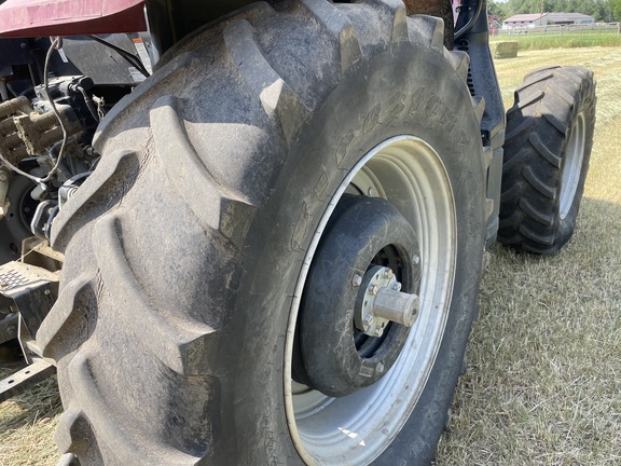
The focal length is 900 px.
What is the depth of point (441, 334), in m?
3.13
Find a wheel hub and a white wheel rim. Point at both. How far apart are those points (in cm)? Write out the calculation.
Wheel hub: at (358, 299), depth: about 269.1 cm
White wheel rim: at (416, 359), depth: about 309.6 cm
Gap across the image: about 32.7 cm
Depth gap = 309.6 - 269.1 = 40.5 cm
Distance = sqrt(gap across the image^2 + depth gap^2) = sqrt(32.7^2 + 40.5^2) = 52.1 cm
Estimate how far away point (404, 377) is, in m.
3.06
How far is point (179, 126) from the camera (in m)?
2.26
